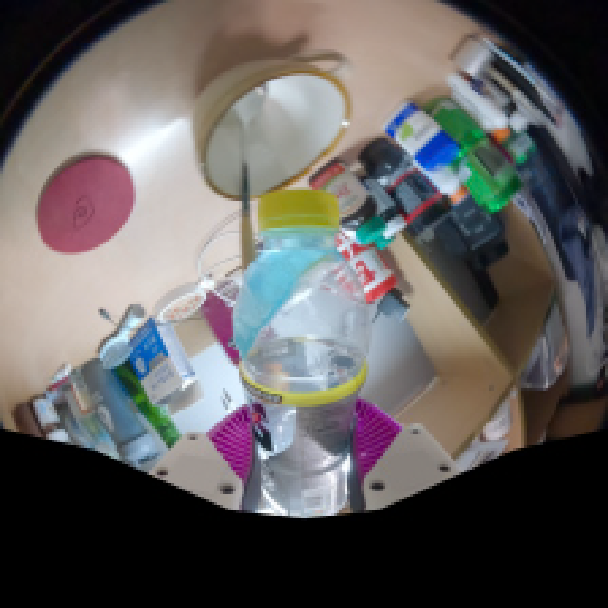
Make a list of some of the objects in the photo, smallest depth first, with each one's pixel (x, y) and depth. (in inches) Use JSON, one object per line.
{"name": "black plastic object", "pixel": [384, 161], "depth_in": 10.5}
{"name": "blue and white box", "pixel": [158, 359], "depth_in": 13.7}
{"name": "green bottle", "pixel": [158, 416], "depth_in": 15.0}
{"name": "black plastic object", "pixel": [470, 234], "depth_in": 16.5}
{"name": "red and white bottle", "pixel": [373, 272], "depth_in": 17.7}

